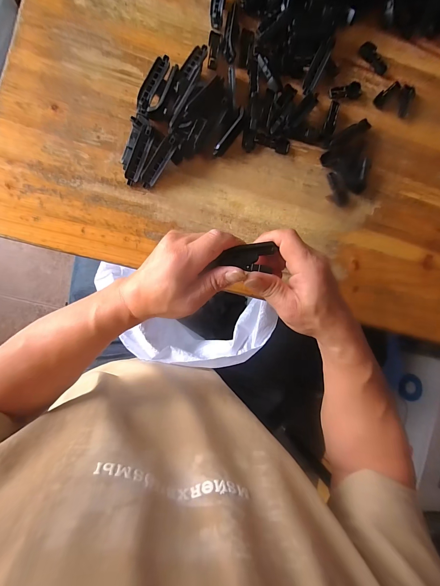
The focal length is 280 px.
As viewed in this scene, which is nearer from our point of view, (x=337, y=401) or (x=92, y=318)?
(x=92, y=318)

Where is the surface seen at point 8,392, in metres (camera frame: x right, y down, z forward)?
(-0.205, 0.096, 0.269)

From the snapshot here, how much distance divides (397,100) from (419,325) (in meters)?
0.351

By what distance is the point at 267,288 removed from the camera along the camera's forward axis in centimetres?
26.6

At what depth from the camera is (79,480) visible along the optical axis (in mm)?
203

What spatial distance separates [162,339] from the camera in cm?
50.1

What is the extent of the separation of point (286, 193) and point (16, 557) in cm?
43.5

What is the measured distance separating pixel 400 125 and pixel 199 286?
0.436 metres

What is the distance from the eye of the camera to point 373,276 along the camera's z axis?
0.428 m

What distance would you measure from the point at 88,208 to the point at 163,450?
29.6 cm

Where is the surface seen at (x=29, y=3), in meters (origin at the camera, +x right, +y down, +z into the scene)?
(-0.238, -0.362, 0.345)

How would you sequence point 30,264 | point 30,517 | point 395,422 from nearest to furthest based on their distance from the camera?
point 30,517, point 395,422, point 30,264

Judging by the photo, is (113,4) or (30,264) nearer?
(113,4)

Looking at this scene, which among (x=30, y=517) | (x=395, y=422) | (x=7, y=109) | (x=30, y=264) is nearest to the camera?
(x=30, y=517)

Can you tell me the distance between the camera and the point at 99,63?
1.178 feet

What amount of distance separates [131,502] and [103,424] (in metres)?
0.085

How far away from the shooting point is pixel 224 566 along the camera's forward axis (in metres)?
0.174

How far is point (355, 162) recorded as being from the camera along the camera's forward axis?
1.346 feet

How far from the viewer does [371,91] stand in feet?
1.393

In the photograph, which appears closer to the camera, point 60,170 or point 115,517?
point 115,517

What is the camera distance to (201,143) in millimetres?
369

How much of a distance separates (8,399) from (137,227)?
0.232 meters

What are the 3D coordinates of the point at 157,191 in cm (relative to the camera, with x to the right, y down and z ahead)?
(-8.3, -13.5, 36.8)
